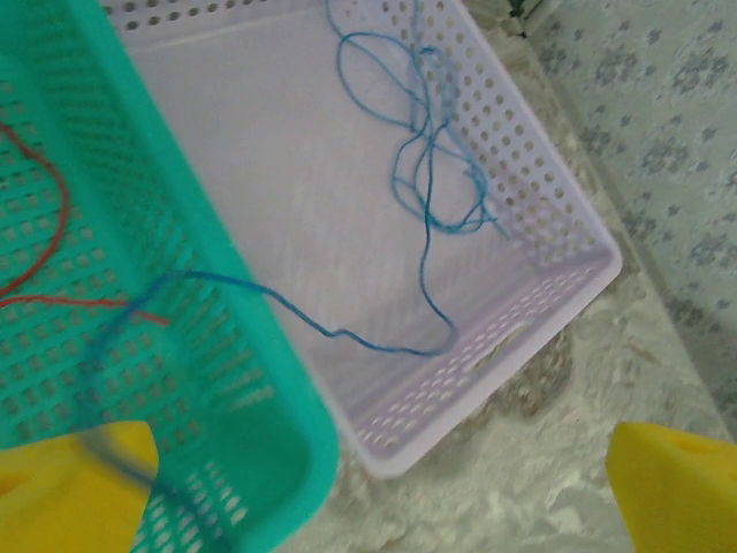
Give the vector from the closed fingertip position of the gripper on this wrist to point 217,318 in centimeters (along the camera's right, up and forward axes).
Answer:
(-7.8, 1.5, 12.7)

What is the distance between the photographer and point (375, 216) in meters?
0.360

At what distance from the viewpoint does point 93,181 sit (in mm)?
274

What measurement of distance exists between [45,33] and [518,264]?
1.203 feet

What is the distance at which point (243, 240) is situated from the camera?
314mm

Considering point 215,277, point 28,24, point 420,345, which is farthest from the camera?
point 420,345

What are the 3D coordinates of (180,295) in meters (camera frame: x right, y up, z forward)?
(-0.106, -0.010, 0.247)

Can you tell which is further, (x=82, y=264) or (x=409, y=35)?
(x=409, y=35)

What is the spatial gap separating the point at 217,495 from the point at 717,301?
0.542 meters

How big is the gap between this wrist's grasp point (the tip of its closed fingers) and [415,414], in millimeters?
186

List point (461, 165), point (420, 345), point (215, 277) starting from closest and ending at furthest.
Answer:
1. point (215, 277)
2. point (420, 345)
3. point (461, 165)

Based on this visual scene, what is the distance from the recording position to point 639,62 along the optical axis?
48.3 centimetres

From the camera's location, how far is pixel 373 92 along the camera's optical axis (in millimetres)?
388

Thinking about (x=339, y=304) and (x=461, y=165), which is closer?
(x=339, y=304)

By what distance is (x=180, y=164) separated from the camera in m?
0.206

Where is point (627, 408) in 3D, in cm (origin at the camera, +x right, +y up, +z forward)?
(23.6, -12.2, 41.7)

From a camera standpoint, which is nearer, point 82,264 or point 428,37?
point 82,264

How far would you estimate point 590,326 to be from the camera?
425 millimetres

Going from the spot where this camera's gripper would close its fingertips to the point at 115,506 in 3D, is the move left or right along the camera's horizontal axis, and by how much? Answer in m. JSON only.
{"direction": "left", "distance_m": 0.049}

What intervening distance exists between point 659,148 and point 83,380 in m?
0.574

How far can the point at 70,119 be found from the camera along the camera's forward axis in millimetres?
265

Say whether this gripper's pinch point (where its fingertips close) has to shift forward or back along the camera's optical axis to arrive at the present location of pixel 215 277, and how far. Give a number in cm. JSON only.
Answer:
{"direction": "forward", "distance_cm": 10.9}

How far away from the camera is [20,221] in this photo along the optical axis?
0.262 m

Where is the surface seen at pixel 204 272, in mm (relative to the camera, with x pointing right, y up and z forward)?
(-77, 2, 206)

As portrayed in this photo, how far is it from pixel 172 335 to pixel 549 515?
31.4 centimetres

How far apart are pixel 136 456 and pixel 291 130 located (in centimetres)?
30.2

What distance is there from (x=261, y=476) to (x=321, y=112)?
273 mm
